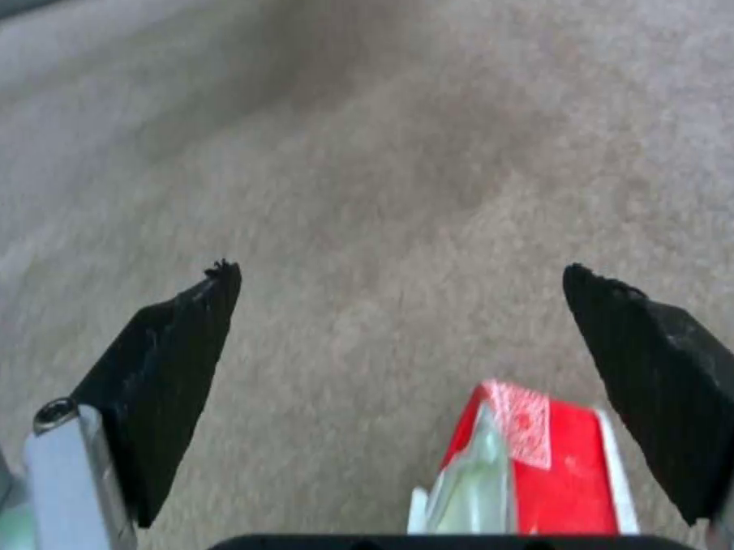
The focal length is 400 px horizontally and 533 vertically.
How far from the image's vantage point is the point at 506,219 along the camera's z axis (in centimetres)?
27.4

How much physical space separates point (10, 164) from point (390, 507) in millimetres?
373

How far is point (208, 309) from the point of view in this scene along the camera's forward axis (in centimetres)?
10.1

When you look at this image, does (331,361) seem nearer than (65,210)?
Yes

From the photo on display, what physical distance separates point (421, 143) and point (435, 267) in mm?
99

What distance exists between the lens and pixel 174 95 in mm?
374

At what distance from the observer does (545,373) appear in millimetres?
215

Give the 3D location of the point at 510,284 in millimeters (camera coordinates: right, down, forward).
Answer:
(89, 5, 246)

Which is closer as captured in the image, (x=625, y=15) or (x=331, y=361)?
(x=331, y=361)

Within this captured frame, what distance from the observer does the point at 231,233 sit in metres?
0.28

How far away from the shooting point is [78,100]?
1.242 ft

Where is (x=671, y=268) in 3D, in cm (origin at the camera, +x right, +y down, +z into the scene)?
(19.0, -0.3, 24.5)

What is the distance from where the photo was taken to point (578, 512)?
0.541ft

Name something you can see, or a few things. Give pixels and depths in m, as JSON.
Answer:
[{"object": "red-and-white snack packet", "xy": [540, 464], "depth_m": 0.175}]

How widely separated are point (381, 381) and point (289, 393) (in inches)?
2.01

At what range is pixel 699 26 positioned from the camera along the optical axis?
39.0 centimetres

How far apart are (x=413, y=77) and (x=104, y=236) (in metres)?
0.27

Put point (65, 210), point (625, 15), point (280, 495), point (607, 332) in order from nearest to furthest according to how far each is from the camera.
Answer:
point (607, 332) < point (280, 495) < point (65, 210) < point (625, 15)
